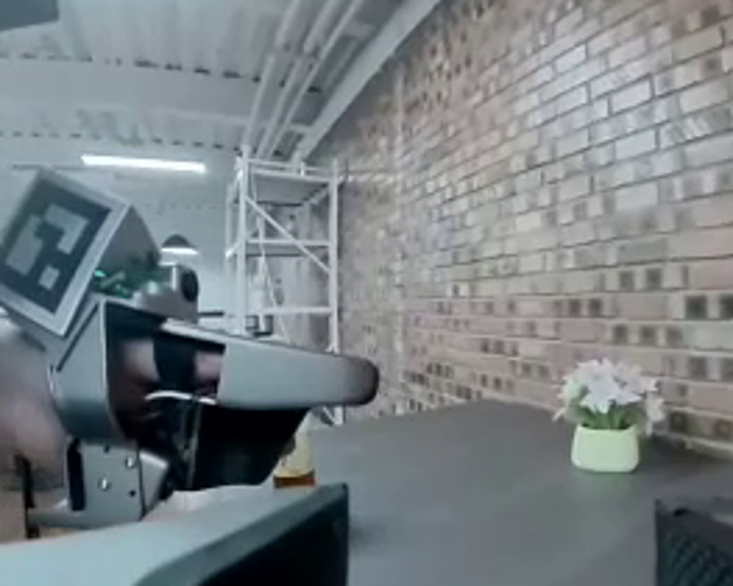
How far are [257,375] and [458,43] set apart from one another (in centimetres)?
163.3

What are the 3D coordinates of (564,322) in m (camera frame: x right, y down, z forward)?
(0.491, 0.077, 0.972)

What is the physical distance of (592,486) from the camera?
58.4 cm

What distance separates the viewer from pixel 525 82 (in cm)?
109.7

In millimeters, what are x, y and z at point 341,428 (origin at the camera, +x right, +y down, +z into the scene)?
(-73, 344, 1080)

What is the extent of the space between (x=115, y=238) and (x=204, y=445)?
10.8 cm

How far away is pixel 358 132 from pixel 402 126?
25.52 inches

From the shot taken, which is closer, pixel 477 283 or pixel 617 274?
pixel 617 274

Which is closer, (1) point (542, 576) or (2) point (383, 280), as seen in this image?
(1) point (542, 576)

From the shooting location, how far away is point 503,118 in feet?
3.927

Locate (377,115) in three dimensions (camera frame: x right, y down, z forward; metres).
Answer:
(0.029, -0.938, 2.175)

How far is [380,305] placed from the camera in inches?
83.41

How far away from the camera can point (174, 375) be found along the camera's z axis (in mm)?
199

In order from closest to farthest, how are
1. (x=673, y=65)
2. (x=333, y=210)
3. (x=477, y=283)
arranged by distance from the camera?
(x=673, y=65)
(x=477, y=283)
(x=333, y=210)

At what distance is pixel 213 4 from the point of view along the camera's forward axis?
2.109 metres

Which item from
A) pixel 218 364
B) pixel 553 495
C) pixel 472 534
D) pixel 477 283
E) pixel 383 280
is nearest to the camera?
pixel 218 364

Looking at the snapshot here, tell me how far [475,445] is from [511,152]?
0.838 m

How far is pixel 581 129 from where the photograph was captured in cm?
90.2

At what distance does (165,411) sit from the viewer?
206 mm

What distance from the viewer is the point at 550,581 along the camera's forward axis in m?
0.384

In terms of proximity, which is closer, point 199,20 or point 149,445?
point 149,445

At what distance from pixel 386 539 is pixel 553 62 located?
3.855 feet

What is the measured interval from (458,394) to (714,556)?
146.3 cm
